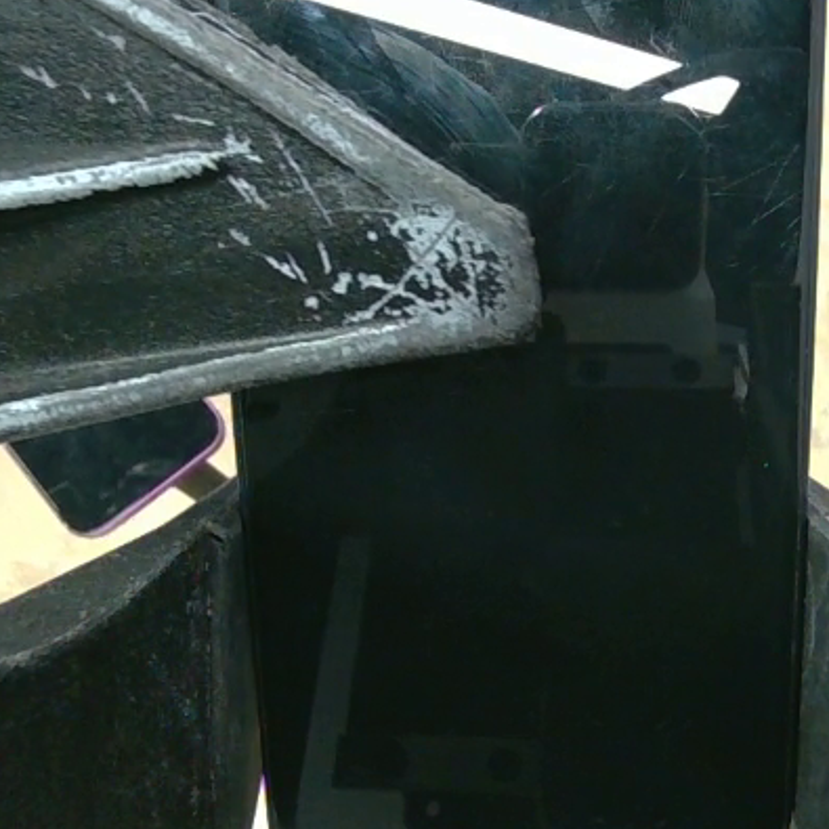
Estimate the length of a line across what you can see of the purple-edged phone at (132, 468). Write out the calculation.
True size ~ 6.5 cm
Endpoints: (40, 490), (212, 450)
Size in the image = sqrt((212 - 40)**2 + (490 - 450)**2) = 177 px
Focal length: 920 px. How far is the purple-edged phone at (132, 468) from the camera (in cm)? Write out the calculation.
Depth = focal length * true size / size in the image = 920 * 6.5 / 177 = 33.8 cm
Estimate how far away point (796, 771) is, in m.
0.119
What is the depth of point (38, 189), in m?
0.092
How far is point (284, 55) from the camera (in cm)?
10.2
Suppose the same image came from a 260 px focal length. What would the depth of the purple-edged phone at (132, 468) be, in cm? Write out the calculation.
Depth = focal length * true size / size in the image = 260 * 6.5 / 177 = 9.5 cm
